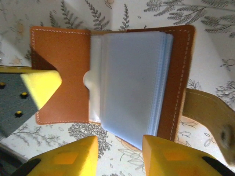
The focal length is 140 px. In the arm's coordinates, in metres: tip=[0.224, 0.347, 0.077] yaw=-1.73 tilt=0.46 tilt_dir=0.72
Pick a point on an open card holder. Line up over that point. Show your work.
Open card holder: pixel (63, 73)
Going straight down, the gripper lands at: (132, 124)
Error right in the picture ≈ -0.077 m
Error up in the picture ≈ 0.043 m
Picture right, in the arm's axes = (cos(yaw), sin(yaw)) = (cos(-1.73), sin(-1.73)) = (-0.159, -0.987)
Picture up, in the arm's axes = (-sin(yaw), cos(yaw)) = (0.987, -0.159)
Move = error right · picture right + error up · picture up = -0.077 · (-0.159, -0.987) + 0.043 · (0.987, -0.159) = (0.055, 0.069) m
New position = tip + move = (0.224, 0.347) + (0.055, 0.069) = (0.279, 0.416) m
Length of the move = √(0.055² + 0.069²) = 0.088 m
Lined up to begin with (within 0.02 m)? 0.088 ≥ 0.02, so no
